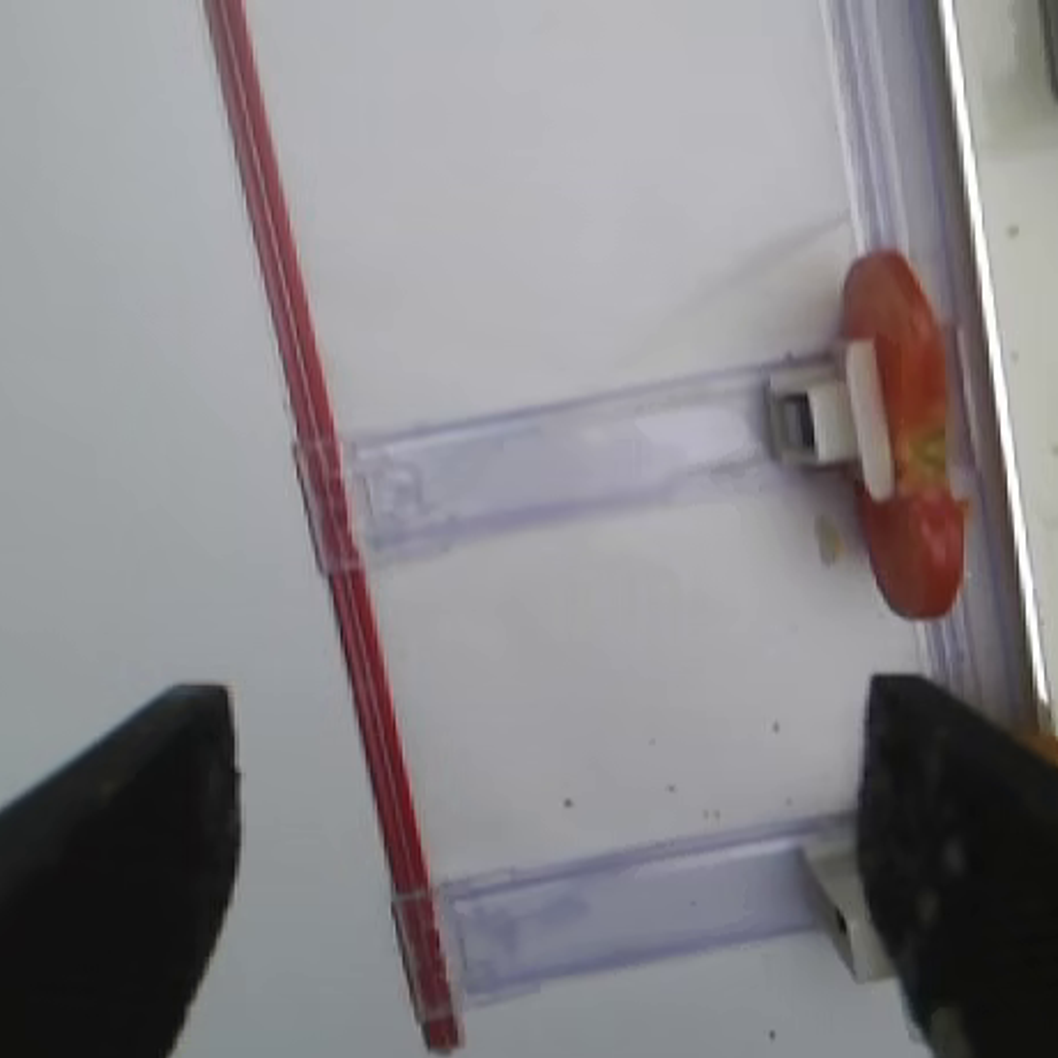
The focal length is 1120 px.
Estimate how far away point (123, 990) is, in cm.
9.2
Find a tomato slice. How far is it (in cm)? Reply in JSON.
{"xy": [911, 530], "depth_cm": 27.0}
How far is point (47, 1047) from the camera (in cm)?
7.8
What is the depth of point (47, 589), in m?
0.33
